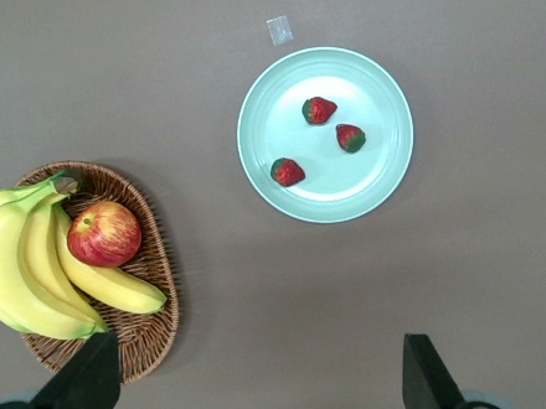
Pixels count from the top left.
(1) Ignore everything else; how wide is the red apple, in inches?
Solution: That'd be about 2.9 inches.
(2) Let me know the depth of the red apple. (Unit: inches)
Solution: Estimated at 20.4 inches.
